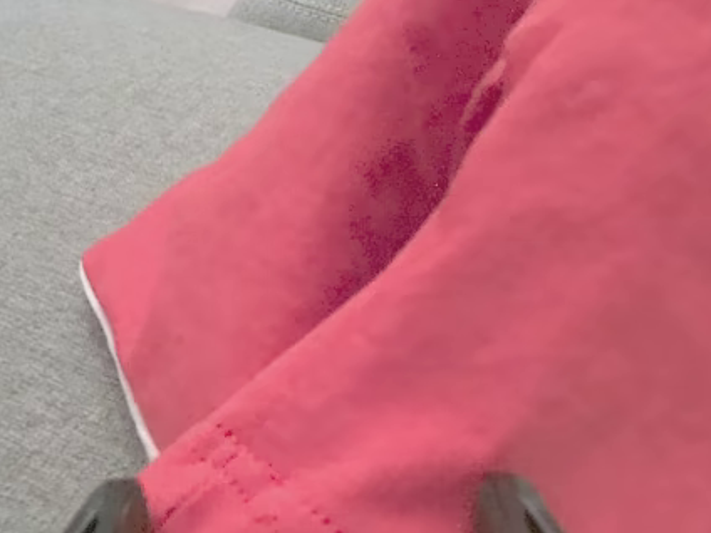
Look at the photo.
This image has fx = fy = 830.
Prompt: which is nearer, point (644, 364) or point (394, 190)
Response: point (644, 364)

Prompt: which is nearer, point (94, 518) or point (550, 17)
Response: point (94, 518)

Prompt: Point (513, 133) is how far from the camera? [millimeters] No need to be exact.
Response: 119

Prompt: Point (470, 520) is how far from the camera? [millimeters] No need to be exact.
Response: 102

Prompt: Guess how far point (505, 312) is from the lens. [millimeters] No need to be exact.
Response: 111

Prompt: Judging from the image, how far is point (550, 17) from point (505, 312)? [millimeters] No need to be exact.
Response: 48

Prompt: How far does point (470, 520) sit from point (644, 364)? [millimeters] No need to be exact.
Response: 30

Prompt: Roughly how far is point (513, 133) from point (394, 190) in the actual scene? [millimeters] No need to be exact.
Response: 28

